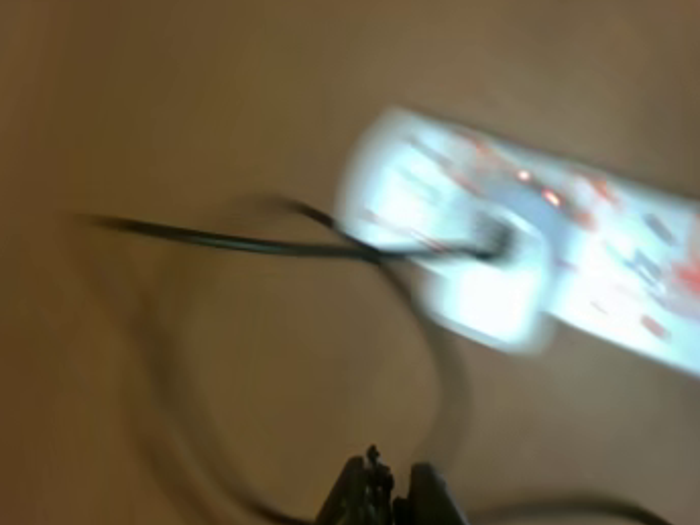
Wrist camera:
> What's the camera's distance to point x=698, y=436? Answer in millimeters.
It's about 295 millimeters away.
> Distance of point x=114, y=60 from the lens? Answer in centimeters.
The camera is 43.0 centimeters from point x=114, y=60.
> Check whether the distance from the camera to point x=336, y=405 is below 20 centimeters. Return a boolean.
false
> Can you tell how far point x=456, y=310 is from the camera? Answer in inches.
About 11.6 inches from the camera.
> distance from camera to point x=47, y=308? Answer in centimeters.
I'd say 47.2 centimeters.
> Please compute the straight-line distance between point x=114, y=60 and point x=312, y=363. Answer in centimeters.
Looks like 23.1 centimeters.
